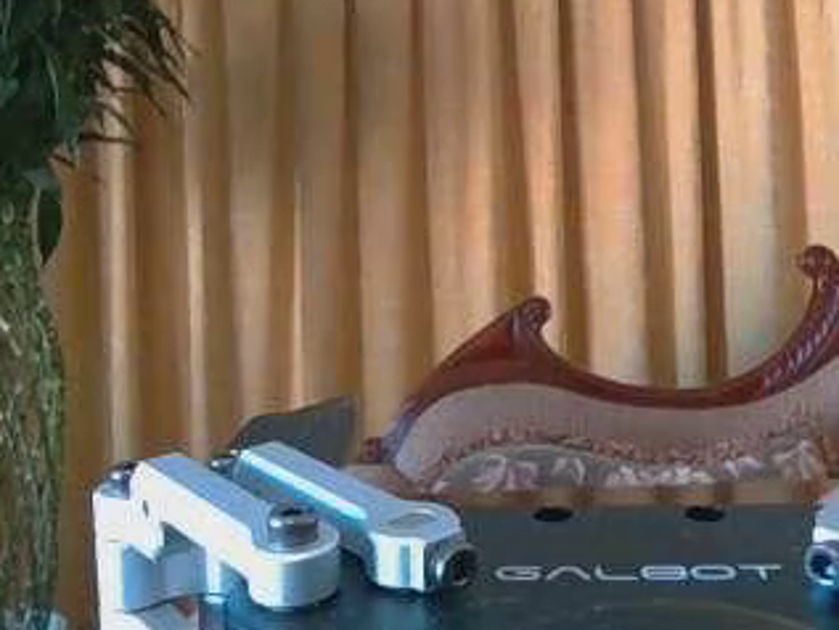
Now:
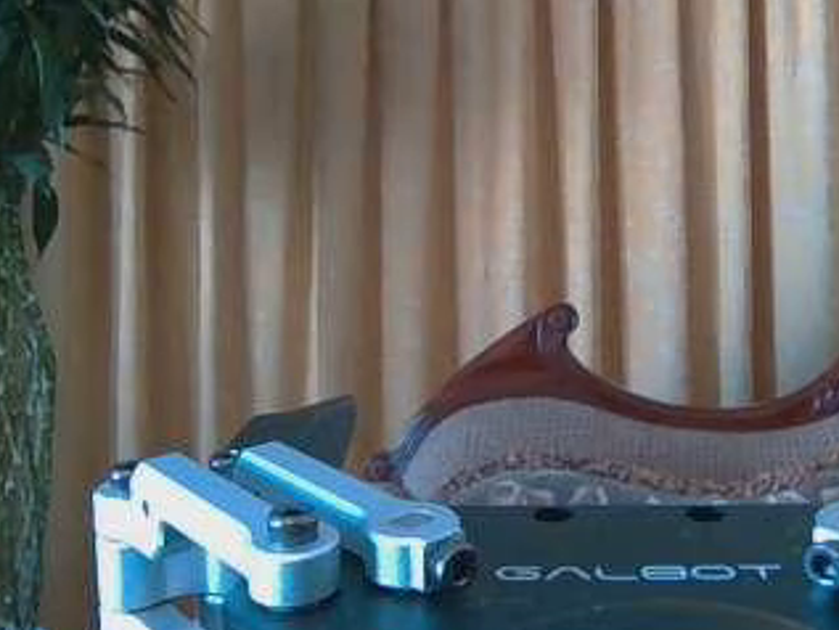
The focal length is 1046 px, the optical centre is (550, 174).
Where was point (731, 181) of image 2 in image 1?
[684, 184]
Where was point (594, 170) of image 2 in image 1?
[557, 176]
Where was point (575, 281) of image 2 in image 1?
[543, 278]
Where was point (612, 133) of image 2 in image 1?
[574, 142]
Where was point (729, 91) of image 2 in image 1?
[680, 101]
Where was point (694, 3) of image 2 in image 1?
[647, 21]
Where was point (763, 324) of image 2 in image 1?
[716, 315]
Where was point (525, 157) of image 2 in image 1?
[493, 165]
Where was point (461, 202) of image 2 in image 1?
[435, 208]
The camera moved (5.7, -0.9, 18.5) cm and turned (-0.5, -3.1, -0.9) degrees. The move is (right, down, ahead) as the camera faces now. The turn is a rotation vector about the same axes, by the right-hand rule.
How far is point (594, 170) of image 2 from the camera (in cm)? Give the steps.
Same point in image 1: (557, 176)
Lens distortion: small
Corrected for the turn = (557, 176) rotated by (0.5, 3.1, 0.9) degrees = (614, 167)
Parallax in x = 614 - 594 = 20 px
Pixels from centre = 614 - 550 = 64 px
Depth = (focal length * move right - pixels from centre * move ahead) / parallax = (1046 * 5.7 - 64 * 18.5) / 20 = (5962.2 - 1184) / 20 = 4778.2 / 20 = 238.9 cm
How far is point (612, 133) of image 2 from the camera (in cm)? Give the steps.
Same point in image 1: (574, 142)
Lens distortion: small
Corrected for the turn = (574, 142) rotated by (0.5, 3.1, 0.9) degrees = (631, 134)
Parallax in x = 631 - 612 = 19 px
Pixels from centre = 631 - 550 = 81 px
Depth = (focal length * move right - pixels from centre * move ahead) / parallax = (1046 * 5.7 - 81 * 18.5) / 19 = (5962.2 - 1498.5) / 19 = 4463.7 / 19 = 234.9 cm
